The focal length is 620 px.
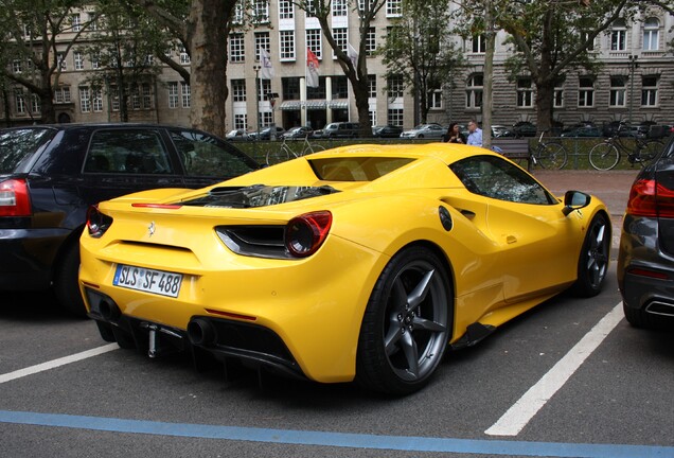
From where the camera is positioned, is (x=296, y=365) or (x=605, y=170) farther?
(x=605, y=170)

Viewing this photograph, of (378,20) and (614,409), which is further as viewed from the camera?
(378,20)

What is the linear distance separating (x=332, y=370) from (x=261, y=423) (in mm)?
480

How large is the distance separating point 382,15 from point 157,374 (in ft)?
196

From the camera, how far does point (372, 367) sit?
10.3ft

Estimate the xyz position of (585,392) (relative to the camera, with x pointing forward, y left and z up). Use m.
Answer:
(3.46, -1.38, -0.91)

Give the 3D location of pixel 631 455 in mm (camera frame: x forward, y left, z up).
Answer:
(2744, -1293, -995)

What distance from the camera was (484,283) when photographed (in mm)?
3963

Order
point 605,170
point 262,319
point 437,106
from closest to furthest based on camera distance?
point 262,319
point 605,170
point 437,106

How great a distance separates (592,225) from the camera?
17.8ft

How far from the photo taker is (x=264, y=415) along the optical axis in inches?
127

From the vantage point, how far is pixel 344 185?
4.30 meters

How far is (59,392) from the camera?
3.60 m

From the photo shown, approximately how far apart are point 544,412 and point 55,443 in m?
2.41

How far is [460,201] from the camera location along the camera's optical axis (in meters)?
4.03

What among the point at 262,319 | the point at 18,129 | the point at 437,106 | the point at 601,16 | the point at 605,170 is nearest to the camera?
the point at 262,319

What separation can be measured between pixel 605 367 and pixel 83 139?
4.32 m

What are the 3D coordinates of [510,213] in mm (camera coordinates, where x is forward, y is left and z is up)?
(4434, -1231, 109)

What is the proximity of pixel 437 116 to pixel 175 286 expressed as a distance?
57.4 meters

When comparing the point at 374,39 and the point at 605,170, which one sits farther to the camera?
the point at 374,39

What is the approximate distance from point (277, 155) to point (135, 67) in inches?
1519

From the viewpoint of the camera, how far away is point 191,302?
310cm

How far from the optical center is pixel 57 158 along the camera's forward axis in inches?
196
